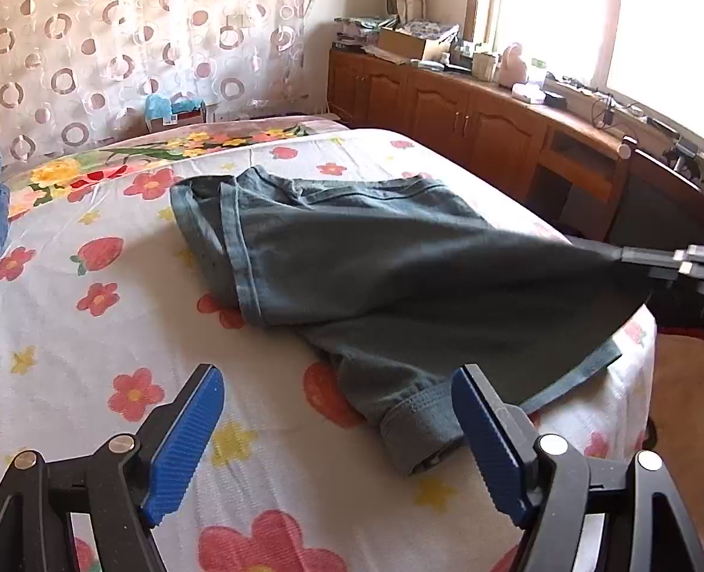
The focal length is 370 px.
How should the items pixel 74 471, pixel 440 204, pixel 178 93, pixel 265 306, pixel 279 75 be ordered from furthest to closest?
pixel 279 75 → pixel 178 93 → pixel 440 204 → pixel 265 306 → pixel 74 471

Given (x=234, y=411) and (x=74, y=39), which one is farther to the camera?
(x=74, y=39)

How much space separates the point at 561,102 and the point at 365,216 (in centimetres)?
151.1

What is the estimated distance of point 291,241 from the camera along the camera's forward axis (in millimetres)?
259

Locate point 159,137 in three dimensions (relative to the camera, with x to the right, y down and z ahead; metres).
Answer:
(-0.721, -0.562, 1.171)

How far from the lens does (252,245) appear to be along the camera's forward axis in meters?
0.26

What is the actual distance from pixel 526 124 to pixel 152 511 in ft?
4.80

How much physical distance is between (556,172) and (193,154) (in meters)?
1.26

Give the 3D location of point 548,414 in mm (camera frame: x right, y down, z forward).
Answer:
(123, 80, 196)

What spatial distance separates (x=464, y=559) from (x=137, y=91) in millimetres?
2115

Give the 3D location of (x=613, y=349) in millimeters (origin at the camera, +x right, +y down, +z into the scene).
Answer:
(195, 48, 221)

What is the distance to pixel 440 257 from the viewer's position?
22.9 centimetres

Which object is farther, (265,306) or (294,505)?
(265,306)

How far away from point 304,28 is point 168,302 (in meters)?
2.14

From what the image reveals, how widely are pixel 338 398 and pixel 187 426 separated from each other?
0.12 meters

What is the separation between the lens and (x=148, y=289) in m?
0.24

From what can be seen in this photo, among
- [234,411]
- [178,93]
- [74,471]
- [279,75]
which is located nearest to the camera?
[74,471]

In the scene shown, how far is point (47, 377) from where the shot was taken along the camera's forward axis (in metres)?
0.17

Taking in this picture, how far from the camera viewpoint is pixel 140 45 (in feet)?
4.38

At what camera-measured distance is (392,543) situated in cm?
13.8

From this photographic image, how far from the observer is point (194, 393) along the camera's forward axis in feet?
0.30

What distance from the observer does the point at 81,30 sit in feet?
3.55

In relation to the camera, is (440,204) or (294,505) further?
(440,204)
